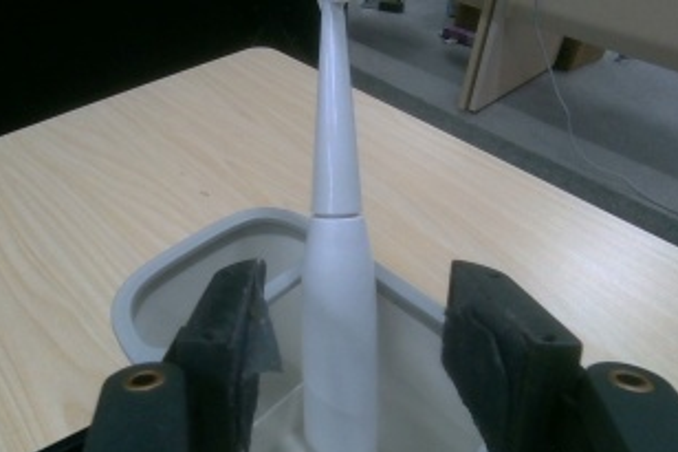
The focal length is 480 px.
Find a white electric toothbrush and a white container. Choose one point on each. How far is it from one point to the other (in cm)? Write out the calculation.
White electric toothbrush: at (337, 320), depth: about 14.1 cm
White container: at (177, 265), depth: about 15.9 cm
Offset across the image: about 5.5 cm
Depth offset = 15.9 - 14.1 = 1.8 cm
Distance = sqrt(offset across the image^2 + depth offset^2) = sqrt(5.5^2 + 1.8^2) = 5.8 cm
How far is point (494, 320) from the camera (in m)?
0.08
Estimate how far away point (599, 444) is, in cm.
6.0
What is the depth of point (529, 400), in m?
0.07
